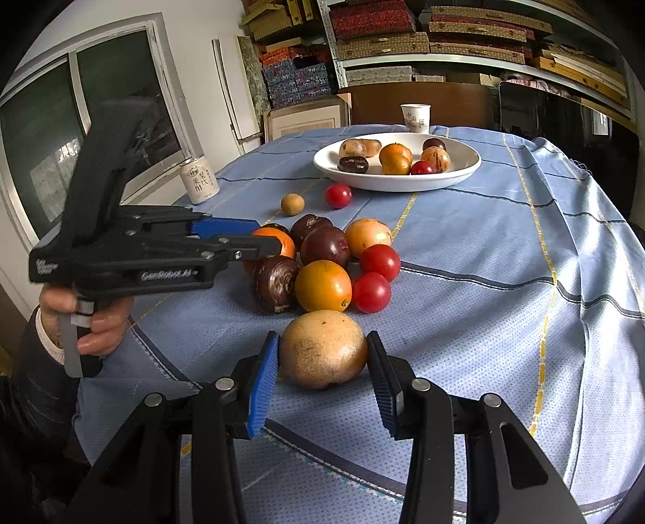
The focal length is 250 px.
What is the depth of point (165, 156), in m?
1.16
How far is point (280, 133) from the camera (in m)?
1.49
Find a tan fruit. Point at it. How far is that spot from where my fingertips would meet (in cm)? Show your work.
Where the fingertips would meet: at (326, 343), depth ≈ 12.9 cm
Tan fruit: at (322, 348), depth ≈ 10.6 cm
Ahead = object depth - fingertip depth = 10.6 - 12.9 = -2.3 cm
Right of the fingertips ≈ -0.2 cm
Down from the fingertips ≈ -0.4 cm
Straight-line distance = sqrt(ahead^2 + right^2 + down^2) = sqrt((-2.3)^2 + (-0.2)^2 + (-0.4)^2) = 2.3 cm
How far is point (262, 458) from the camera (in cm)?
9.4
